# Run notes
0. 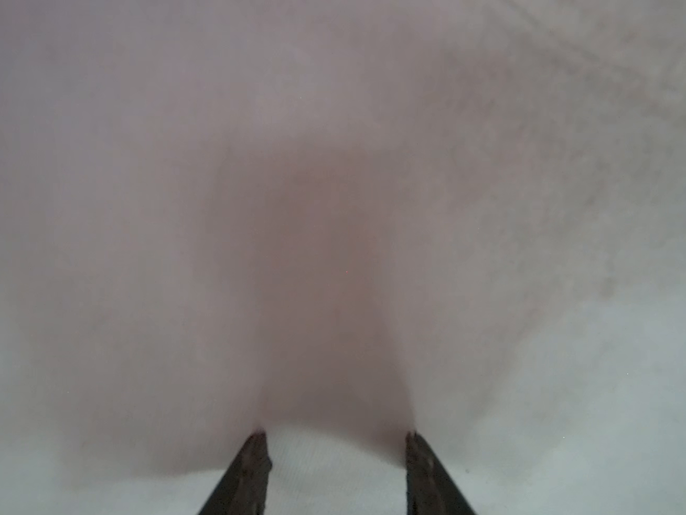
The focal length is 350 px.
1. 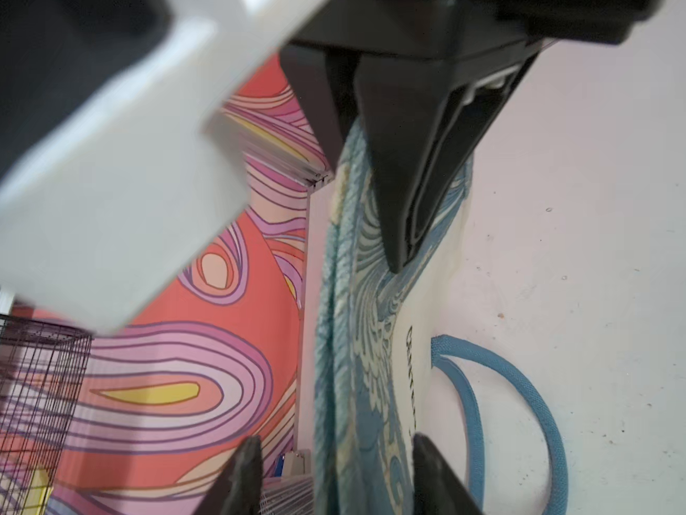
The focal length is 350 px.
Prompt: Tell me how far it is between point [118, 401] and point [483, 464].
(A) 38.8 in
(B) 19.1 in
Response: (B) 19.1 in

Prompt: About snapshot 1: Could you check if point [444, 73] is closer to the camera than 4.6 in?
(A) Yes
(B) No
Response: (A) Yes

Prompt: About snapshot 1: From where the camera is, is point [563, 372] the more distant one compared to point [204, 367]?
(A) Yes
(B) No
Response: (B) No

